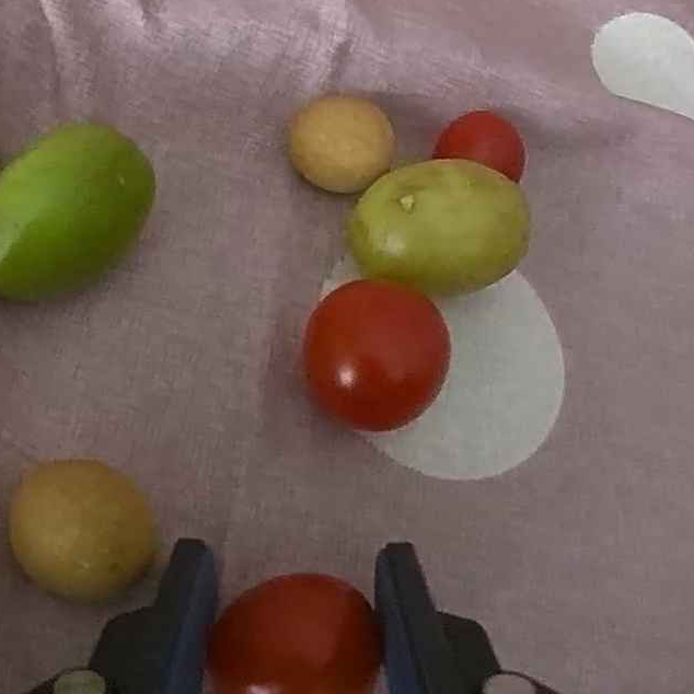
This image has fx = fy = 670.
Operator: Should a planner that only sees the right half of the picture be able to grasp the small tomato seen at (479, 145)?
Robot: yes
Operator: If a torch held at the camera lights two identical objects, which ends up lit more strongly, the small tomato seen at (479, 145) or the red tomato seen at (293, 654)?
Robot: the red tomato
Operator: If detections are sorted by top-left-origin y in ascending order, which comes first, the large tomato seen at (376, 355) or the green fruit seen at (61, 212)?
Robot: the green fruit
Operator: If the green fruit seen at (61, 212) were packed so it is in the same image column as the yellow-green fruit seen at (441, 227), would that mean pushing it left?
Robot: no
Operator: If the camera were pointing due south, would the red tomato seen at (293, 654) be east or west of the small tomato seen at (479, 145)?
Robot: east
